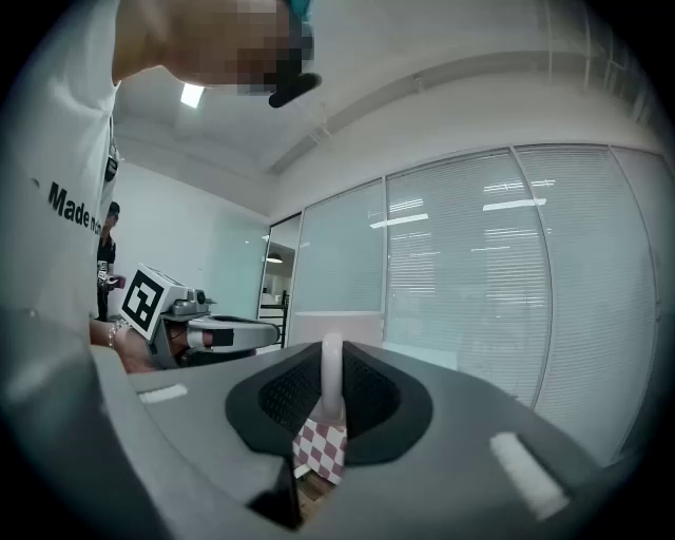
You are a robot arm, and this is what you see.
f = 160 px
(1) what depth is the spot at pixel x=379, y=253 at
(A) 2.20 m
(B) 1.28 m
Solution: (B) 1.28 m
(2) i need the depth for the spot at pixel x=243, y=211
(A) 2.34 m
(B) 1.55 m
Solution: (A) 2.34 m
(3) If you measured straight from the spot at pixel x=275, y=297 to the spot at pixel x=243, y=211 with a ruler, what would you get?
(A) 2.37 m
(B) 3.57 m
(C) 1.04 m
(D) 1.57 m
Solution: (D) 1.57 m
(4) the depth at the spot at pixel x=404, y=289?
(A) 0.69 m
(B) 0.43 m
(C) 1.76 m
(D) 1.10 m
Solution: (D) 1.10 m
(5) If you stretched a string from the spot at pixel x=379, y=253 straight to the spot at pixel x=404, y=289, how long would it be?
(A) 0.12 m
(B) 0.36 m
(C) 0.21 m
(D) 0.62 m
Solution: (B) 0.36 m
(6) Which is the more distant of the spot at pixel x=275, y=297 and the spot at pixel x=374, y=242?
(A) the spot at pixel x=374, y=242
(B) the spot at pixel x=275, y=297
Solution: (B) the spot at pixel x=275, y=297
(7) Where along the depth axis is the spot at pixel x=462, y=261, counting from the camera?
(A) 1.31 m
(B) 1.93 m
(C) 0.89 m
(D) 0.60 m
Solution: (C) 0.89 m
